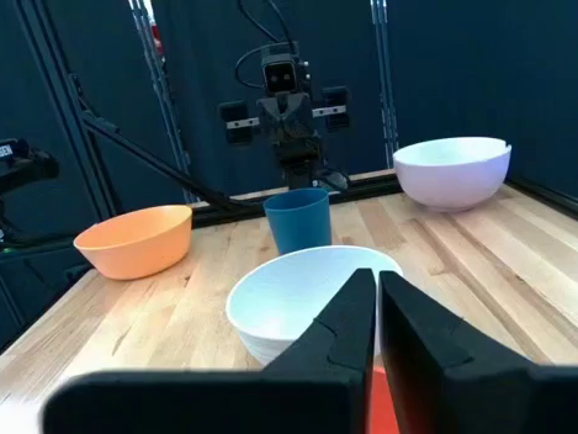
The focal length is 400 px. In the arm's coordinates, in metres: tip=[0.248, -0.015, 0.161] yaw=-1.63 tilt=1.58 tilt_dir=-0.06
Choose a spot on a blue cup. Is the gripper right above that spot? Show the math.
Blue cup: pixel (287, 215)
Spot straight below the gripper: below the picture
Offset right in the picture: about -0.081 m
Offset up in the picture: about 0.332 m
Picture right, in the arm's axes = (cos(yaw), sin(yaw)) = (cos(-1.63), sin(-1.63)) = (-0.059, -0.998)
Picture up, in the arm's axes = (-sin(yaw), cos(yaw)) = (0.998, -0.059)
Move = offset right * picture right + offset up * picture up = -0.081 * (-0.059, -0.998) + 0.332 * (0.998, -0.059) = (0.336, 0.061) m
Goal = tip + move = (0.248, -0.015) + (0.336, 0.061) = (0.584, 0.046) m
Length of the move = sqrt(0.336^2 + 0.061^2) = 0.341 m
Lined up (within 0.02 m)? 0.341 >= 0.02, so no
